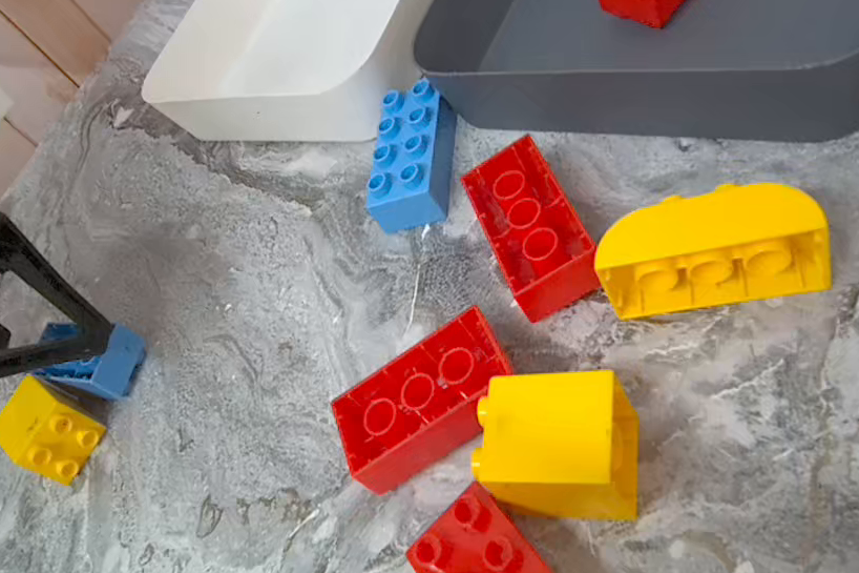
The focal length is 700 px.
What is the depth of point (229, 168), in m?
0.417
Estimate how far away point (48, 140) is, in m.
0.574
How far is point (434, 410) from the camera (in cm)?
24.1
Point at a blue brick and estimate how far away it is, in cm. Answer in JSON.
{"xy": [415, 131], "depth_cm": 31.8}
